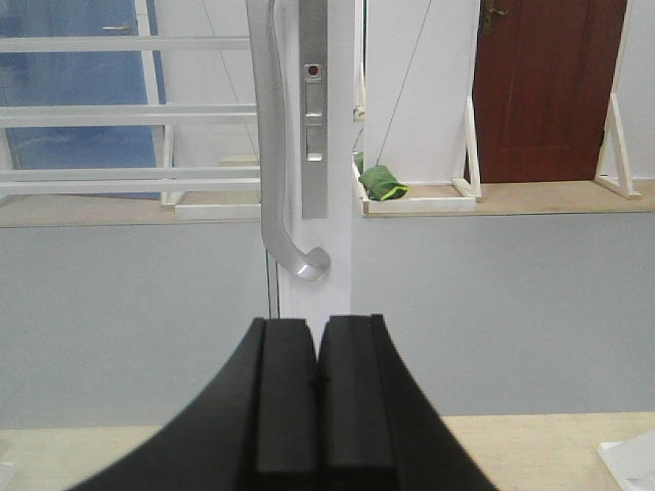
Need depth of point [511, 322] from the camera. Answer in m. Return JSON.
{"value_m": 1.80}
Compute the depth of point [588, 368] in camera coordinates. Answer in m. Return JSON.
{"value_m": 1.54}
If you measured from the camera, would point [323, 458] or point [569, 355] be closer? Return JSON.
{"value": "point [323, 458]"}
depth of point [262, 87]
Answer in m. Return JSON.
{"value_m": 0.41}
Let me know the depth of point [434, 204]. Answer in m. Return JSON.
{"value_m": 2.85}
